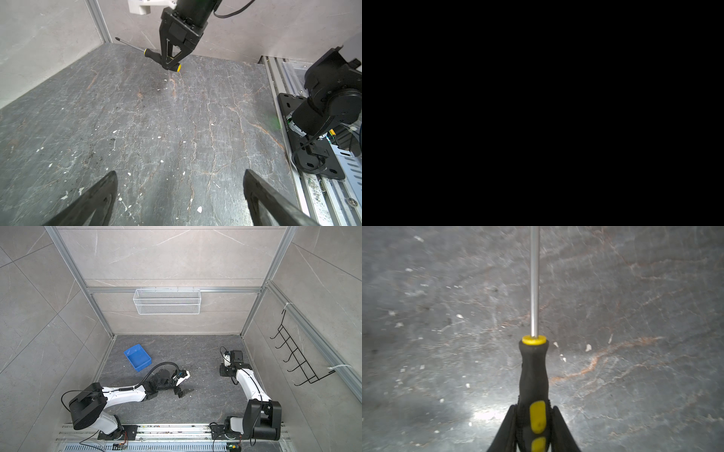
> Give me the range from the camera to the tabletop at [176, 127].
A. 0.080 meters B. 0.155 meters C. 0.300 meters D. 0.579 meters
C
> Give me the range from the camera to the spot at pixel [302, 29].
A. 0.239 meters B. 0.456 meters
B
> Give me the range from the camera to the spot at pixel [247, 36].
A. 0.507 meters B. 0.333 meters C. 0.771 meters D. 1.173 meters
A
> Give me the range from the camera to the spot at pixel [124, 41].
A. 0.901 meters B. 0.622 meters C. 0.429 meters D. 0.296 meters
B
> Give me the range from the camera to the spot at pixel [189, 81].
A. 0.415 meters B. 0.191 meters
A
